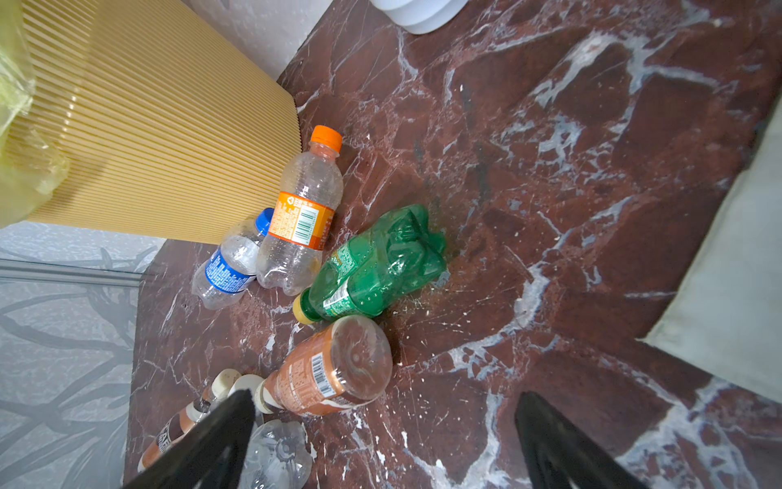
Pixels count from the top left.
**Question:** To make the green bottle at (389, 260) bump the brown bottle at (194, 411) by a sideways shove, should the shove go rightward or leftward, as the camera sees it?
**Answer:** Leftward.

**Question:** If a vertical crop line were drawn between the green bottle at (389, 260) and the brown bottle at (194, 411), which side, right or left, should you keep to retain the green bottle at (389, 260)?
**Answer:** Right.

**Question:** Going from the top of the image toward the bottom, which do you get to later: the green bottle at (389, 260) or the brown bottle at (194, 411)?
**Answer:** The brown bottle.

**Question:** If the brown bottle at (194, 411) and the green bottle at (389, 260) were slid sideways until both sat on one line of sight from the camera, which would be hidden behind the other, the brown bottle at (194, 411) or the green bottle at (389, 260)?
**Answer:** The brown bottle.

